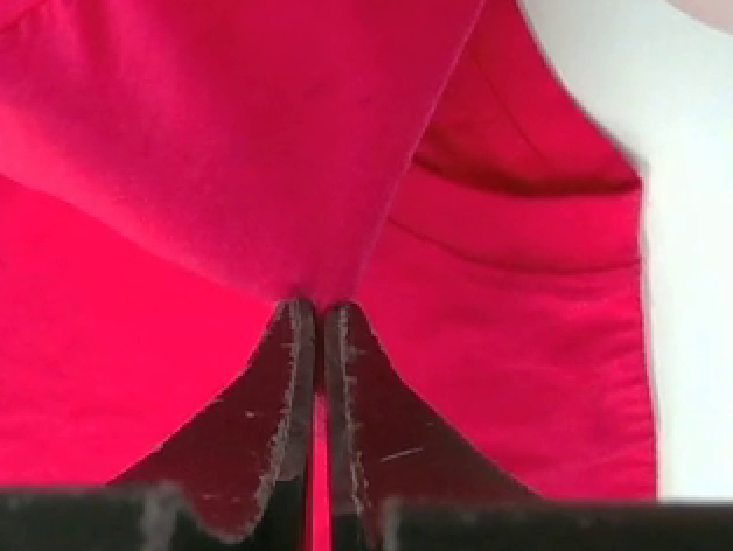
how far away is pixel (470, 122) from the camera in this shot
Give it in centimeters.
roughly 26.5 centimeters

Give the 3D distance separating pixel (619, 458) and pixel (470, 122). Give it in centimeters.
roughly 12.1 centimeters

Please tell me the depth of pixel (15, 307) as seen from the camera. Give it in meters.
roughly 0.359 meters

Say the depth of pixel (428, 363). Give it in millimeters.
roughly 293 millimeters

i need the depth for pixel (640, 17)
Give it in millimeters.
roughly 245 millimeters

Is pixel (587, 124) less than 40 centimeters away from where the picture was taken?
yes

